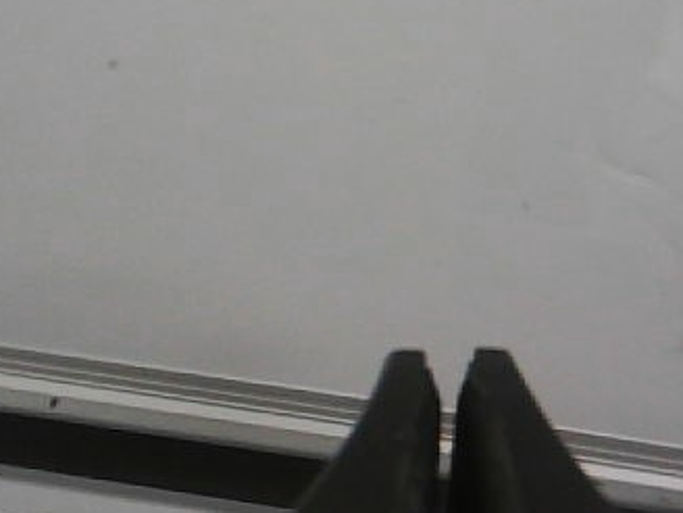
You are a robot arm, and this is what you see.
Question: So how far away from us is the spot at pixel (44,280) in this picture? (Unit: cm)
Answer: Approx. 28.0 cm

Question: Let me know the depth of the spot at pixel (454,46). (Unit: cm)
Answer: Approx. 22.8 cm

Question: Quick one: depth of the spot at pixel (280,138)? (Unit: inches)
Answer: Approx. 9.8 in

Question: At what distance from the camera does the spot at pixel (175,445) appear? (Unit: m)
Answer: Approx. 0.299 m

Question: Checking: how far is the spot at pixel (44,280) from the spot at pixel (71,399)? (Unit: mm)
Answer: Approx. 37 mm

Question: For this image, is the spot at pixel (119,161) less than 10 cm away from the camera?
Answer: No

